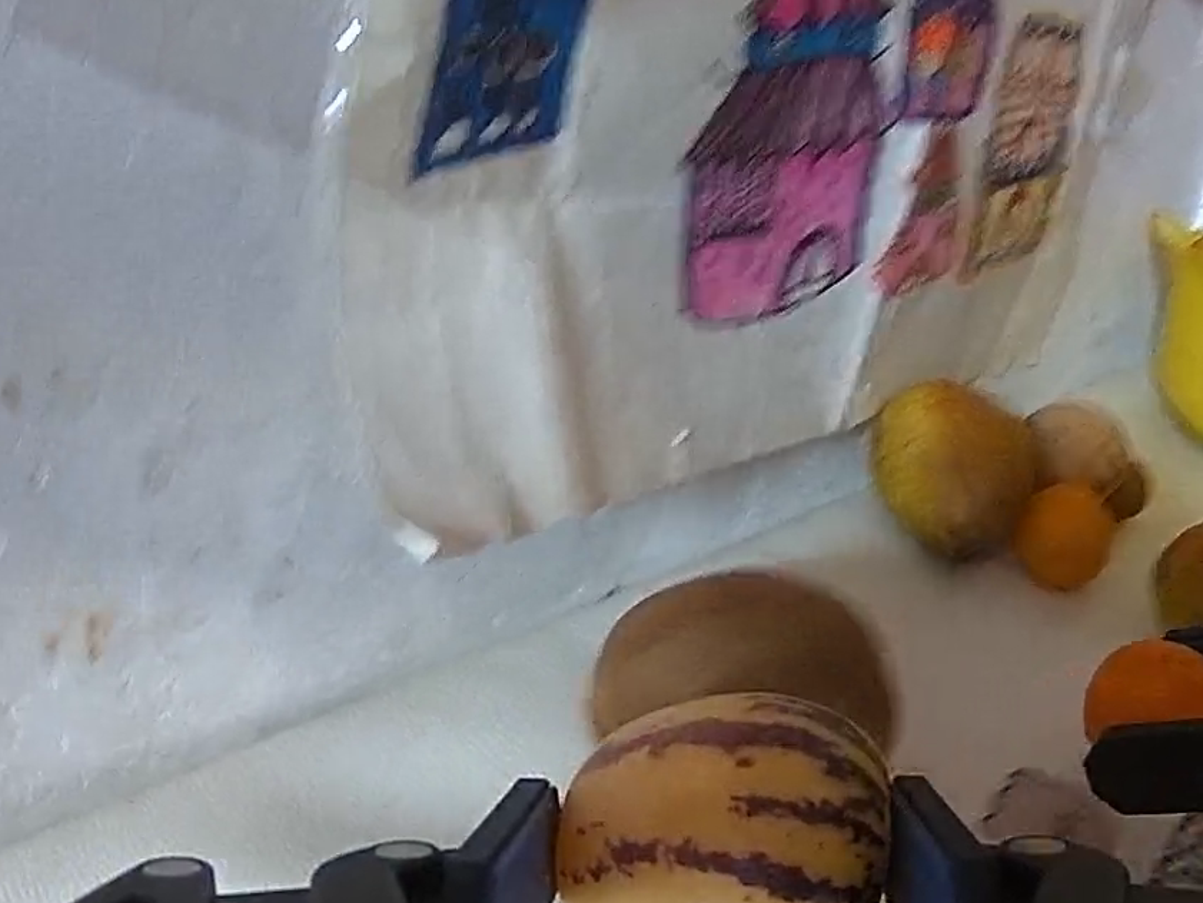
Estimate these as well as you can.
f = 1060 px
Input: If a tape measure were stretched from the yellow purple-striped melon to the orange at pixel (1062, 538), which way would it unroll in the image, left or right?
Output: right
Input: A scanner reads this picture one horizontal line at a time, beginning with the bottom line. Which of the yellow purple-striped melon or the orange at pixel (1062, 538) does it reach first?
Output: the yellow purple-striped melon
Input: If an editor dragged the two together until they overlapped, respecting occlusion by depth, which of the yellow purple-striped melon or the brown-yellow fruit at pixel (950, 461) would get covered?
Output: the brown-yellow fruit
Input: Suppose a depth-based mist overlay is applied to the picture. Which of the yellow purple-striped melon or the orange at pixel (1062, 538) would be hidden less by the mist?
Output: the yellow purple-striped melon
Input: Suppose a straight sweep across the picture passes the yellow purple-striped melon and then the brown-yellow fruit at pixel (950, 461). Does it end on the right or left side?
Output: right
